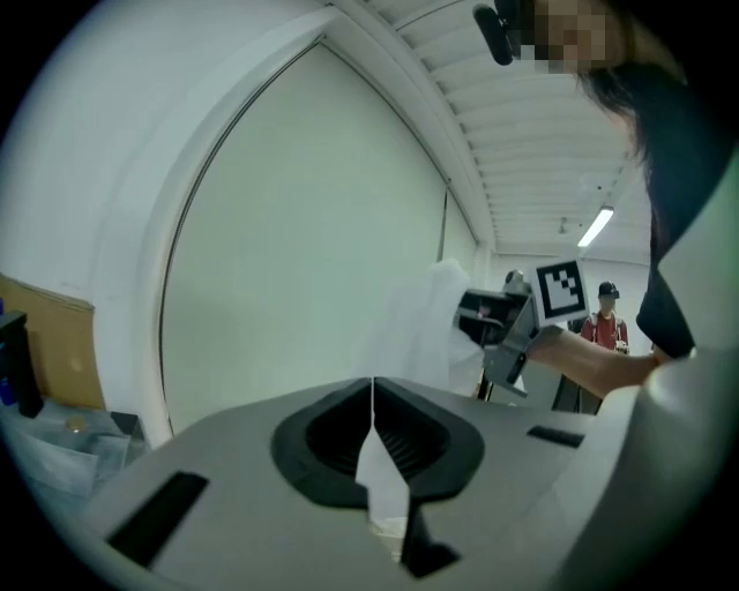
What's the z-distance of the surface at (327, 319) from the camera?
Roughly 749 mm
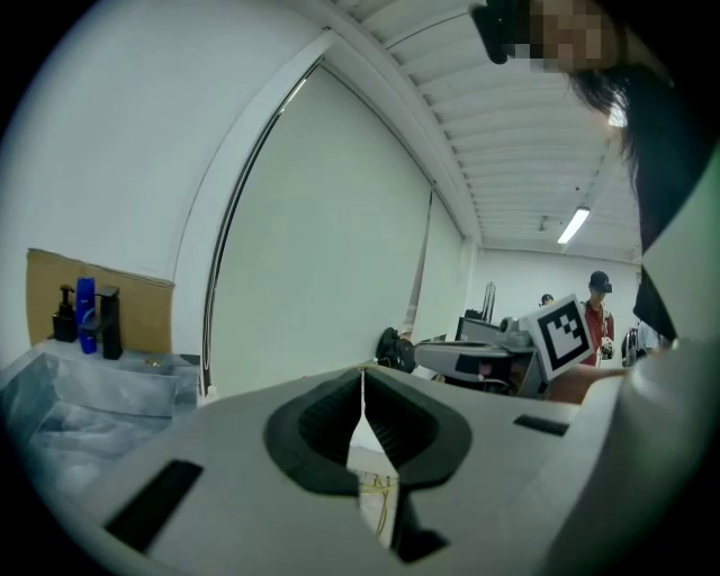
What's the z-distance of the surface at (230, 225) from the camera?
Roughly 546 mm
